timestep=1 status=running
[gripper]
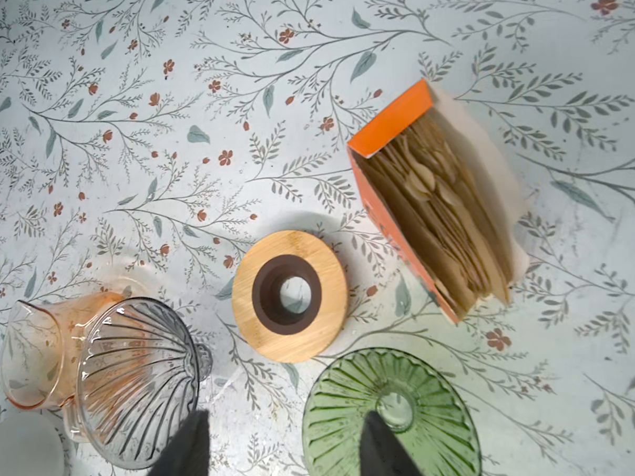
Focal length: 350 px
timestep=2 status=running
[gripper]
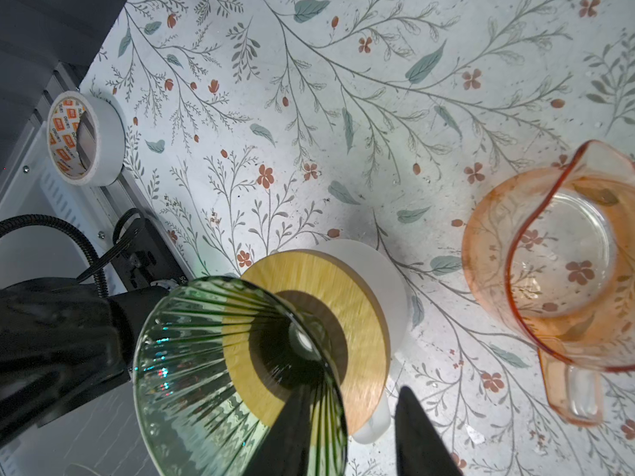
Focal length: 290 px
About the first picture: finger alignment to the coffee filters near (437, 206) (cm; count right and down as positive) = +8, -1
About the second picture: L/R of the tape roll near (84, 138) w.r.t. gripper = left
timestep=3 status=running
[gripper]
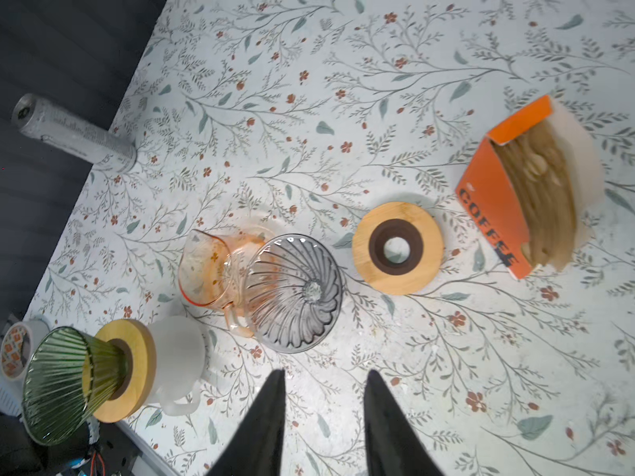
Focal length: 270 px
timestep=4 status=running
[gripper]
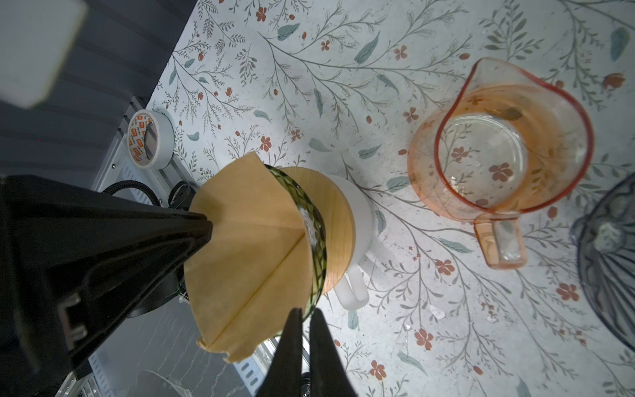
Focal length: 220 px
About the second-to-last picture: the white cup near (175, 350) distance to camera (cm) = 34
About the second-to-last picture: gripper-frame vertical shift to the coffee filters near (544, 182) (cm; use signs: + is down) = -3
